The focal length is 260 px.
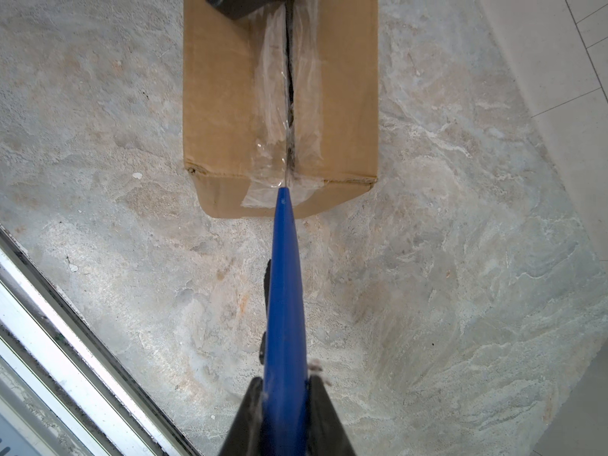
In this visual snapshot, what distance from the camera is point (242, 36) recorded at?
15.7 centimetres

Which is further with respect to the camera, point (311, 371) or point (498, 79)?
point (498, 79)

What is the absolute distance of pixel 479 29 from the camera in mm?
469

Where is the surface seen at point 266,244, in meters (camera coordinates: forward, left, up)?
(0.314, 0.049, -0.021)

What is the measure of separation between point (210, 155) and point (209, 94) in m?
0.033

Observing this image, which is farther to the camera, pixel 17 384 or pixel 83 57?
pixel 83 57

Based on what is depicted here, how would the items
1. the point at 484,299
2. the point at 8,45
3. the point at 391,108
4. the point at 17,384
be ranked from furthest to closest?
the point at 484,299 → the point at 391,108 → the point at 8,45 → the point at 17,384

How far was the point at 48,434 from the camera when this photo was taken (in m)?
0.215

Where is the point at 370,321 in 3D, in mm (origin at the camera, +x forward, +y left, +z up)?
(360, -91, -124)

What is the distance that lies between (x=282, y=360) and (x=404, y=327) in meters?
0.350

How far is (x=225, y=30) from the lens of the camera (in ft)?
0.505

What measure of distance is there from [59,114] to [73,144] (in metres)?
0.030

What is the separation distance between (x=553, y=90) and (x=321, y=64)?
1.719ft

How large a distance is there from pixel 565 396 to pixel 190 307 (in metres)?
0.669

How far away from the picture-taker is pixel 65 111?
249mm

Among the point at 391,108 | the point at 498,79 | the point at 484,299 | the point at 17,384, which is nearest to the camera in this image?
the point at 17,384

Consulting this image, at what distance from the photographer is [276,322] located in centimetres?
8.8

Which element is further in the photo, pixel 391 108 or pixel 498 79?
pixel 498 79

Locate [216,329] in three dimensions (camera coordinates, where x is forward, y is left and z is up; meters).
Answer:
(0.285, 0.104, -0.111)

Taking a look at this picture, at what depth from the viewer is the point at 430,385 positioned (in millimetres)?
389

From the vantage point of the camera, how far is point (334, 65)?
0.593 ft

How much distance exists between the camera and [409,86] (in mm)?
411

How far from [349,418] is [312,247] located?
22.1 centimetres
